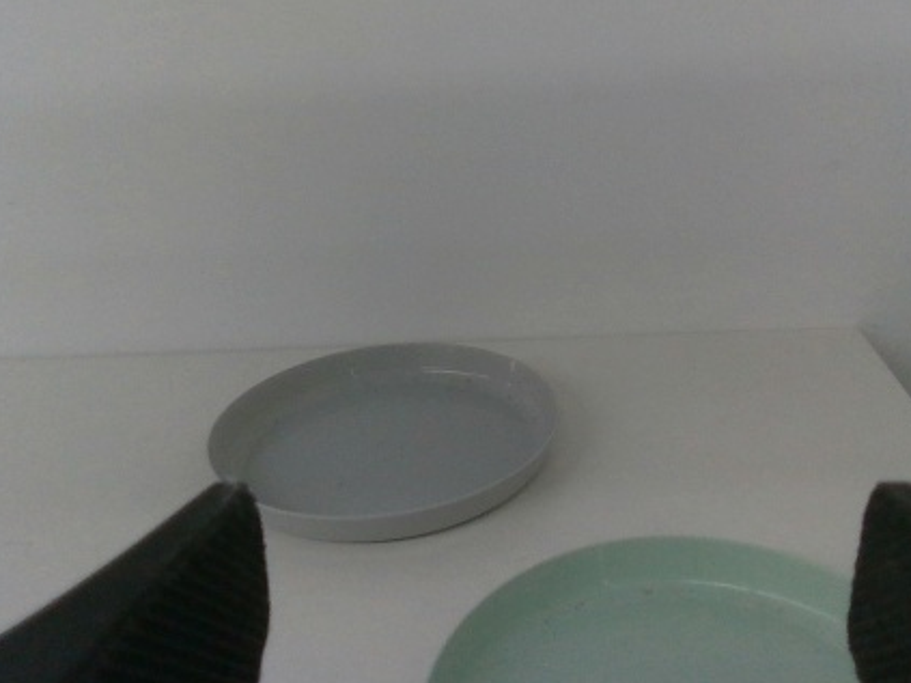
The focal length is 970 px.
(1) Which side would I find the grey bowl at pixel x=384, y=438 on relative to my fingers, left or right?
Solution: left
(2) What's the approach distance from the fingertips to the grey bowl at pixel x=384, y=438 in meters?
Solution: approximately 0.381 m
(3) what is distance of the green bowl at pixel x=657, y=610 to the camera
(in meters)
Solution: approximately 0.395 m
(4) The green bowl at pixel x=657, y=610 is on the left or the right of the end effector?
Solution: right
